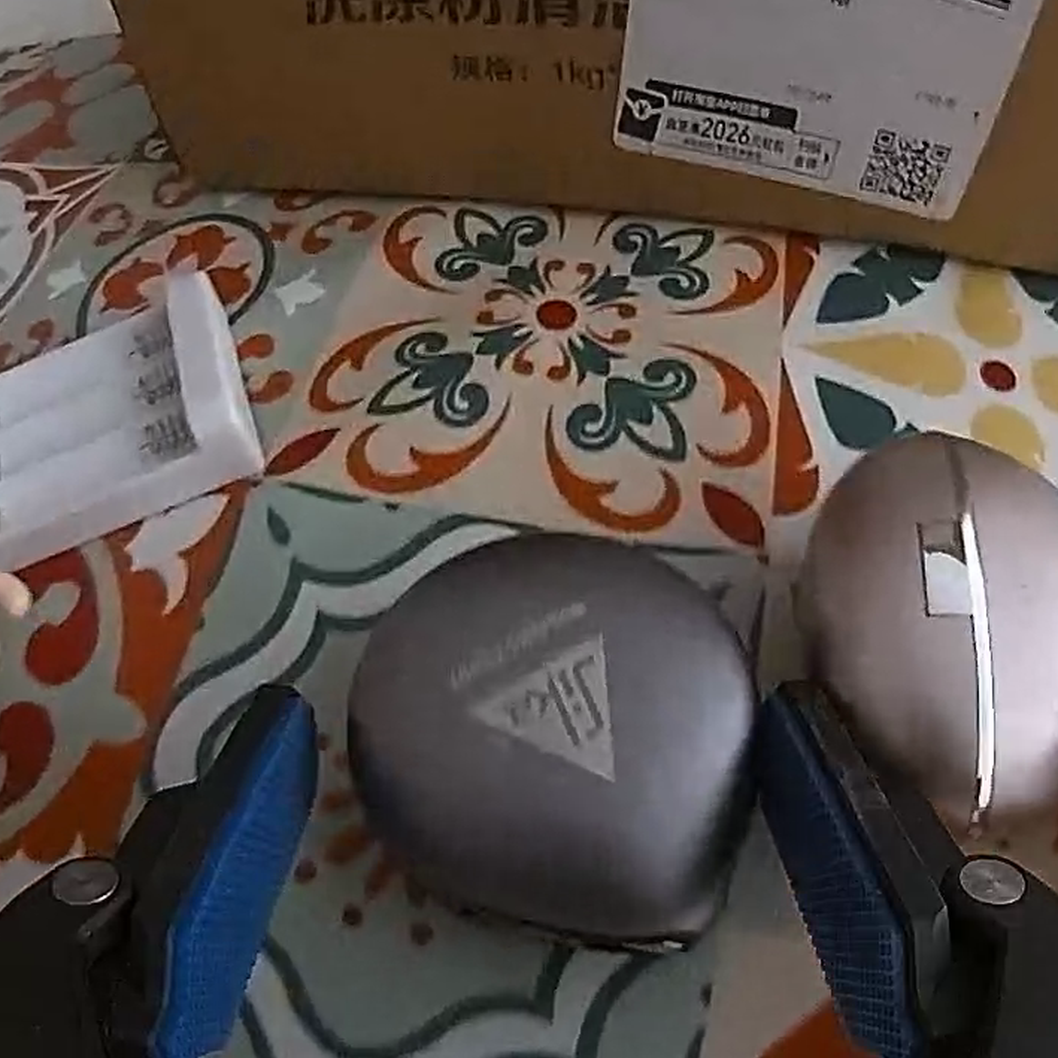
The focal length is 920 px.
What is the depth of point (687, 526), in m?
0.15
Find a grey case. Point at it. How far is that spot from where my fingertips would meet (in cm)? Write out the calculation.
Where the fingertips would meet: at (541, 719), depth: about 12.9 cm
Grey case: at (549, 714), depth: about 10.4 cm
Forward = object depth - fingertip depth = 10.4 - 12.9 = -2.5 cm
Right of the fingertips: about 0.1 cm
Down from the fingertips: about -0.8 cm
Straight-line distance = sqrt(forward^2 + right^2 + down^2) = sqrt((-2.5)^2 + 0.1^2 + (-0.8)^2) = 2.6 cm
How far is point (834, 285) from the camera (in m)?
0.19
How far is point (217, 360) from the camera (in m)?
0.16
